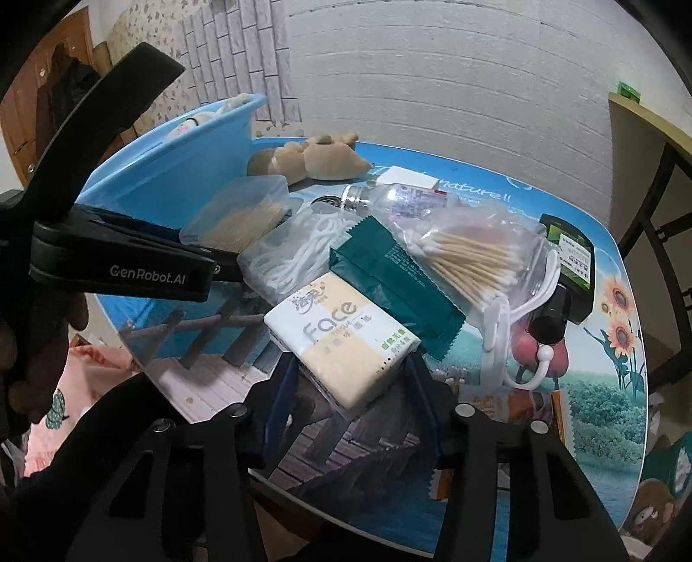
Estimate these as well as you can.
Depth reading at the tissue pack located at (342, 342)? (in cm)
Roughly 11.3 cm.
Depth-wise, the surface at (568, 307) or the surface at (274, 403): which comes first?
Should be the surface at (274, 403).
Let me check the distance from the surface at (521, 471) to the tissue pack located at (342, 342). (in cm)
~8.7 cm
